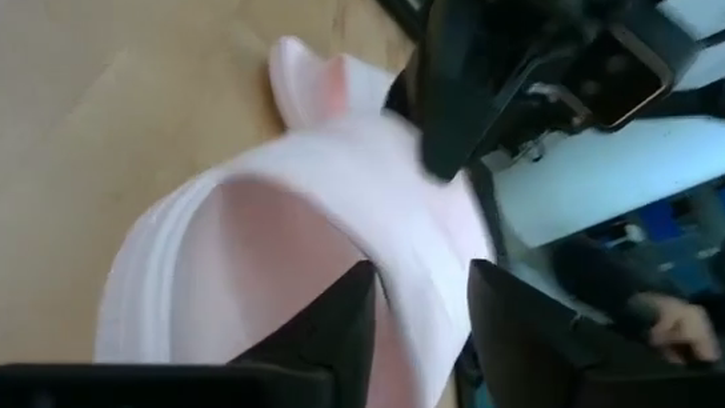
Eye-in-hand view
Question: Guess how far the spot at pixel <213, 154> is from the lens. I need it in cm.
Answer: 26.7 centimeters.

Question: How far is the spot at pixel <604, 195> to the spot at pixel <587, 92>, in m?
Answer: 2.494 meters.

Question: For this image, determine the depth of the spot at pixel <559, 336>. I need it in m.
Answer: 0.064 meters.

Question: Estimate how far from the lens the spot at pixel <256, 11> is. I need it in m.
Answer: 0.371 meters.

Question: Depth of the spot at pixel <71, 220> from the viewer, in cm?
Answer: 18.8 centimeters.

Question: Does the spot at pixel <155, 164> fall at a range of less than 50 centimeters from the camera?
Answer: Yep.

